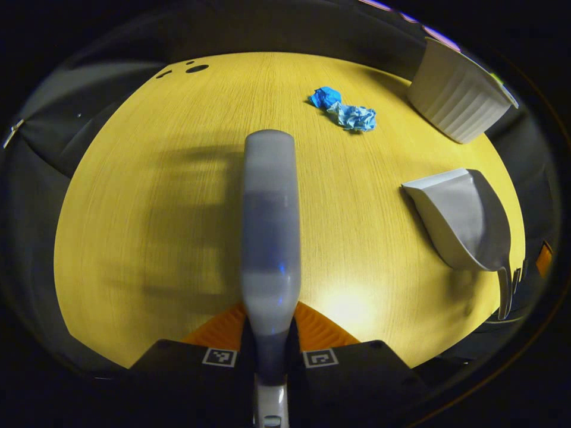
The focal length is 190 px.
**Question:** What depth would a depth sensor at the camera report for the desk located at column 159, row 196 (inches)? Roughly is fine.
**Answer:** 6

**Question:** What's the depth of the spot at column 266, row 136 in this frame (inches)? Roughly is fine.
**Answer:** 5

**Question:** Which is the closer of the two, the spot at column 213, row 135 or the spot at column 208, row 237?
**Answer:** spot at column 208, row 237

**Question:** how far past the spot at column 198, row 341 is the spot at column 175, row 137, depth-wise
[inches] Roughly is fine.
**Answer:** 4

**Question:** What is the depth value of the spot at column 355, row 269 (inches)? Roughly is fine.
**Answer:** 6

